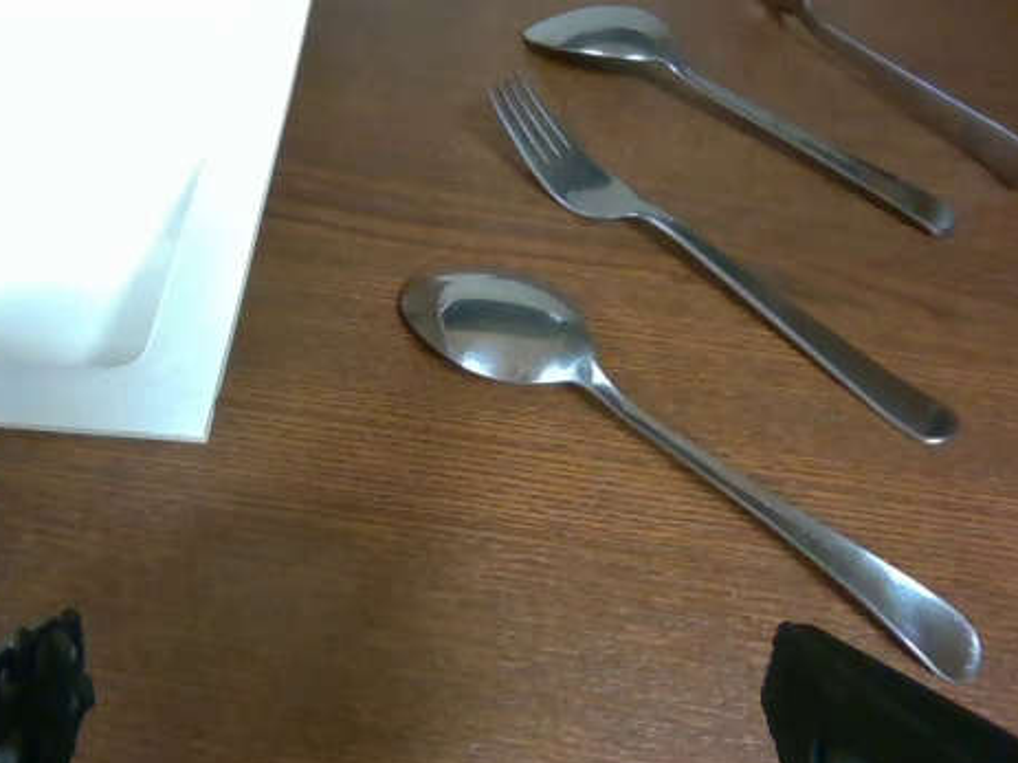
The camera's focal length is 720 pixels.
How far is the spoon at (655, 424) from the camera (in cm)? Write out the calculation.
True size ~ 19.0 cm
Opposite edges: (427, 277), (976, 632)
Size in pixels = sqrt((976 - 427)**2 + (632 - 277)**2) = 654 px
Distance from the camera = focal length * true size / size in pixels = 720 * 19.0 / 654 = 20.9 cm
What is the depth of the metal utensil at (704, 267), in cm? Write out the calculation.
True size ~ 19.8 cm
Opposite edges: (495, 106), (932, 443)
Size in pixels = sqrt((932 - 495)**2 + (443 - 106)**2) = 552 px
Distance from the camera = focal length * true size / size in pixels = 720 * 19.8 / 552 = 25.8 cm
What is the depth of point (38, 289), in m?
0.227
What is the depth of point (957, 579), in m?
0.203
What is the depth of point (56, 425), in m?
0.151
